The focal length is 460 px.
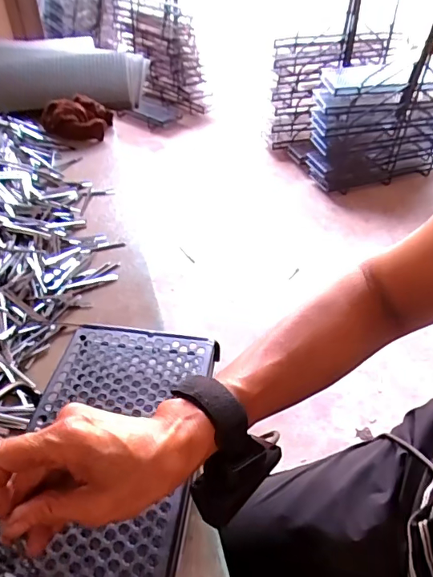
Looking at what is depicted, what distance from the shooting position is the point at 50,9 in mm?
2112

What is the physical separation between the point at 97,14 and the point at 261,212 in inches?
51.23

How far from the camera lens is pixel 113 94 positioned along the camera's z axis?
100.9 cm

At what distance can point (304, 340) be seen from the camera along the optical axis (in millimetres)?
346

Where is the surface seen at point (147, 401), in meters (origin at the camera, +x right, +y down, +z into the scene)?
(-0.063, 0.103, 0.414)

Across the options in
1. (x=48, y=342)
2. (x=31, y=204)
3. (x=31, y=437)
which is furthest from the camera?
(x=31, y=204)

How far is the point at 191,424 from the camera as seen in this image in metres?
0.30

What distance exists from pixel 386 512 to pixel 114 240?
0.48 meters

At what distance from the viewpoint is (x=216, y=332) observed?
1291 mm

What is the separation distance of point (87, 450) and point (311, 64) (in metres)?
1.78

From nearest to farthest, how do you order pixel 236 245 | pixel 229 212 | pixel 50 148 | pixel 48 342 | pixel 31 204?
pixel 48 342, pixel 31 204, pixel 50 148, pixel 236 245, pixel 229 212

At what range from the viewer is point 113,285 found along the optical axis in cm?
60.9

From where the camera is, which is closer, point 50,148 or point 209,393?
point 209,393

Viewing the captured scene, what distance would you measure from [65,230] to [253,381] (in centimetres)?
45.6

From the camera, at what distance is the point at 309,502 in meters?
0.45

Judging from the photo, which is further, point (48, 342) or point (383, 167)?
point (383, 167)

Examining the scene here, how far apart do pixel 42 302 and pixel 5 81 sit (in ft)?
2.25

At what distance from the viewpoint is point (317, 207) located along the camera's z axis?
1706 millimetres

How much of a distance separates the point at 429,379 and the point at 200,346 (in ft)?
2.91

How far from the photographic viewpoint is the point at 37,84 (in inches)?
39.60

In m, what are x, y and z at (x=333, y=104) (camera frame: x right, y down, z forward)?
(0.401, -0.633, 1.573)

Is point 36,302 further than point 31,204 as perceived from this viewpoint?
No

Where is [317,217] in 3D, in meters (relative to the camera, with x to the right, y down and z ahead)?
(0.375, -0.262, 1.690)
